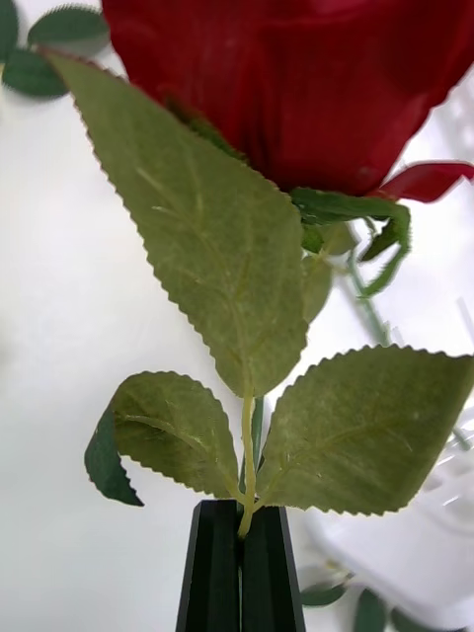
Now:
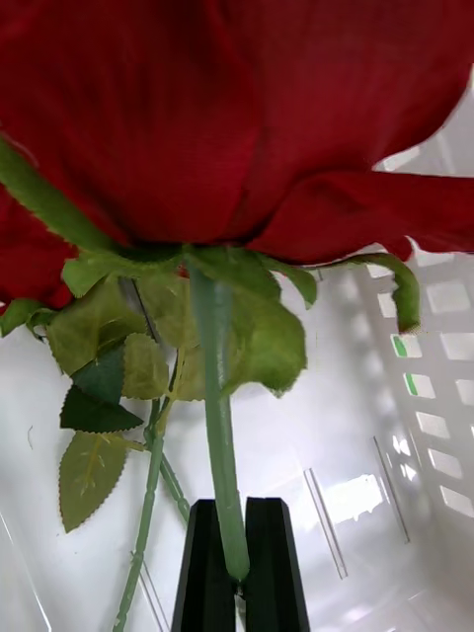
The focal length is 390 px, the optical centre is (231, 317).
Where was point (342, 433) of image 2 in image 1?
out of view
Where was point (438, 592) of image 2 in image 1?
out of view
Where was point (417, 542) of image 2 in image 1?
out of view
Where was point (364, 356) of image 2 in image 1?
out of view
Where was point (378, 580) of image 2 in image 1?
out of view
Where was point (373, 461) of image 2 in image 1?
out of view
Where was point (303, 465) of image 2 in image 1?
[454, 297]
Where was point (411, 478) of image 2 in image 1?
out of view
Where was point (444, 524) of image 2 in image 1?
out of view
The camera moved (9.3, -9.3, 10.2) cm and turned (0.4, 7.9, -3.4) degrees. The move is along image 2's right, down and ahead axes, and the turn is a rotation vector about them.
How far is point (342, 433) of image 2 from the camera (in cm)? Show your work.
In image 1: out of view, so can't triangulate
Estimated depth: about 23.9 cm
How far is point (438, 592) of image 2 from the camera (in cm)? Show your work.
In image 1: out of view, so can't triangulate
Estimated depth: about 24.6 cm
